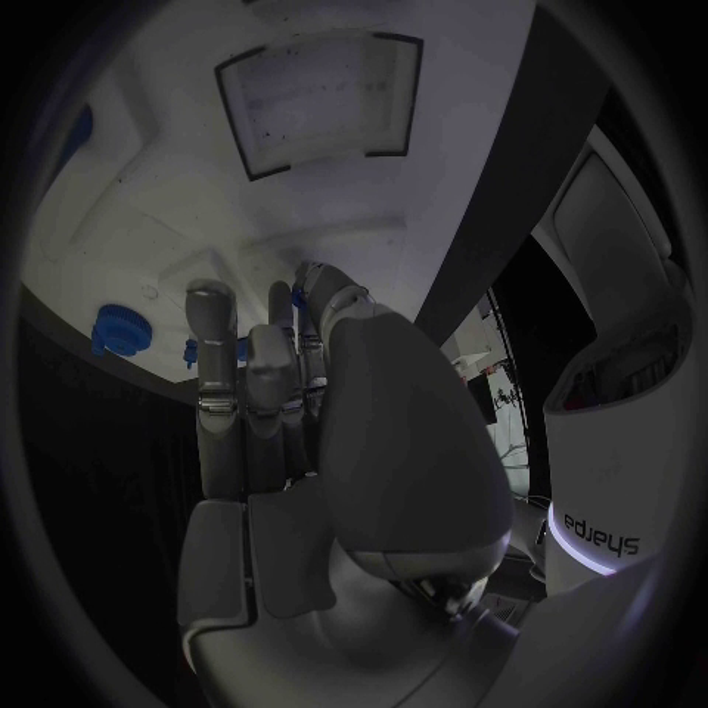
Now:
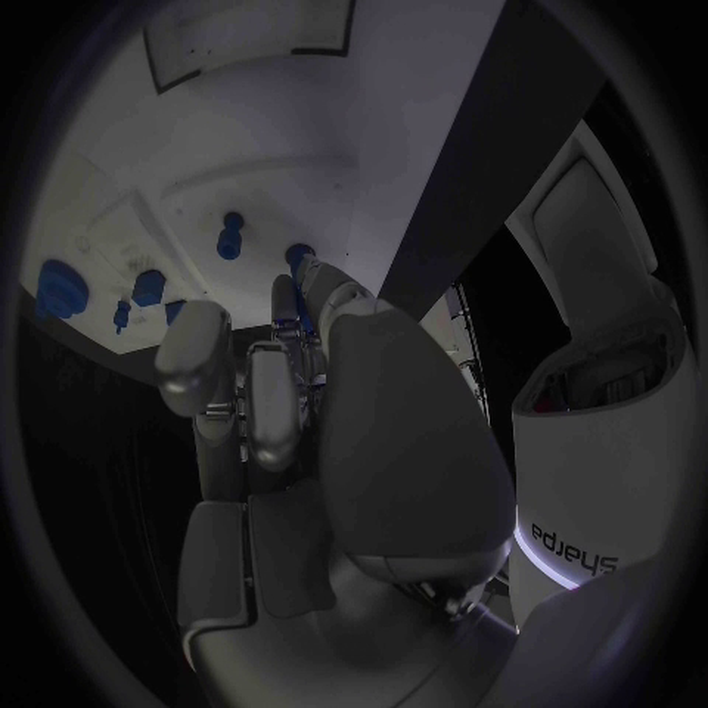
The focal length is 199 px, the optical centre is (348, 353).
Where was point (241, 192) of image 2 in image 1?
[312, 252]
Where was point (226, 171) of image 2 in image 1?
[300, 237]
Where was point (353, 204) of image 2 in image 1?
[401, 253]
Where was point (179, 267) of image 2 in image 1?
[249, 311]
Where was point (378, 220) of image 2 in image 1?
[420, 261]
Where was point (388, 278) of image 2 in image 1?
[427, 302]
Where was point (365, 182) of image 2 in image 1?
[410, 235]
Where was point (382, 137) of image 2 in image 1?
[425, 201]
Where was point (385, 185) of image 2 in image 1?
[426, 234]
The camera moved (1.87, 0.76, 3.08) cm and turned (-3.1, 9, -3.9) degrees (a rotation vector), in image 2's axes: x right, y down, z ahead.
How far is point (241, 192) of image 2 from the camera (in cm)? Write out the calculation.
Match in image 1: (312, 252)
Lens distortion: too large to triangulate
Estimated depth ≈ 8.3 cm
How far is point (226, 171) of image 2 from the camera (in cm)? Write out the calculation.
Match in image 1: (300, 237)
Lens distortion: too large to triangulate
Estimated depth ≈ 7.2 cm
